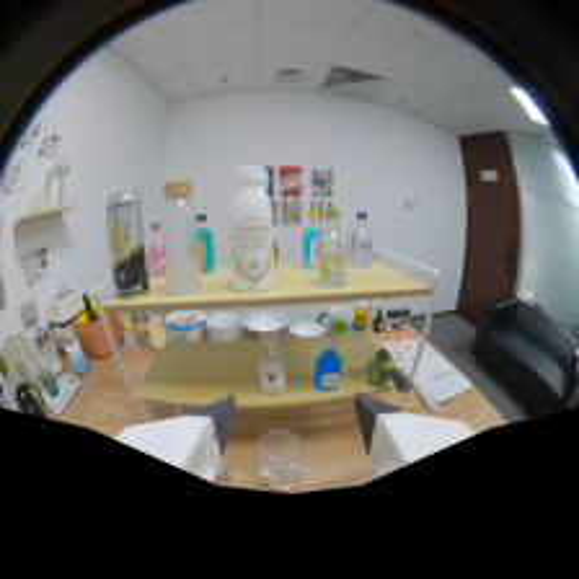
Side to side, the width of the large white bottle near (252,228) is about five centimetres.
From the camera's viewpoint, the farther of the small red-labelled bottle near (272,373) and the pale liquid bottle near (332,252) is the small red-labelled bottle.
Weighing the dark can-like bottle near (125,244) against the blue bottle near (329,370) for camera distance, the nearer is the dark can-like bottle.
In camera coordinates, the two-tier wooden shelf near (290,293) has a depth of twenty-six centimetres.
